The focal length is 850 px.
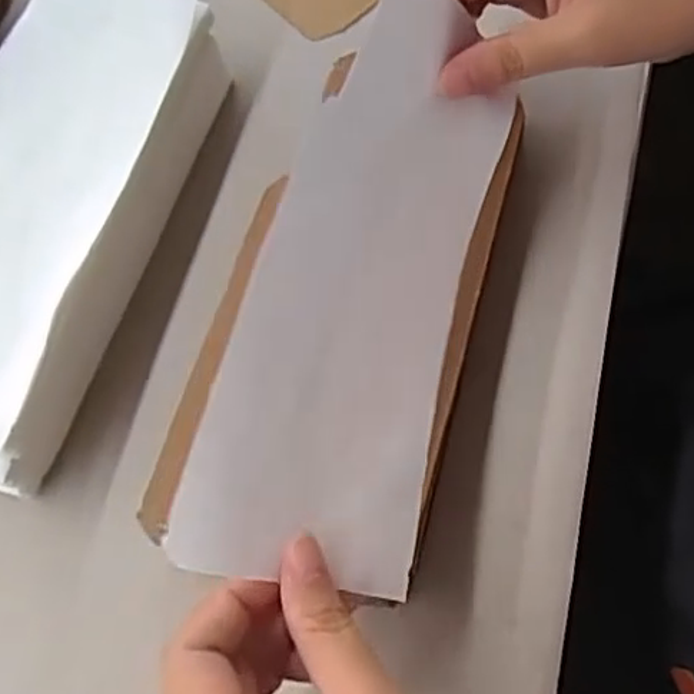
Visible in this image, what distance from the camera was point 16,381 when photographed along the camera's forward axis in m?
0.355

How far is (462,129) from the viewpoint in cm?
32.9

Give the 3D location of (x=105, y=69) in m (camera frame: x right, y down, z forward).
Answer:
(-0.104, -0.124, 0.370)

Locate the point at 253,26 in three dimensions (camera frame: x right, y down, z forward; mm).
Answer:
(-48, -173, 436)

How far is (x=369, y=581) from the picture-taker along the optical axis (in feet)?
1.011

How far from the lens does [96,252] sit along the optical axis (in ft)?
1.198

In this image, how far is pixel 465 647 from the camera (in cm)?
34.5

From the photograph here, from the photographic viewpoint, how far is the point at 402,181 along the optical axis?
0.324 m

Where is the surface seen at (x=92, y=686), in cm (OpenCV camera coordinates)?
(-9.7, 12.8, 38.4)

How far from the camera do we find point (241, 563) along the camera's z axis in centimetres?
28.6

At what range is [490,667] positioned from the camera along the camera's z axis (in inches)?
13.46

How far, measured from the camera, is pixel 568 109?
0.373 metres
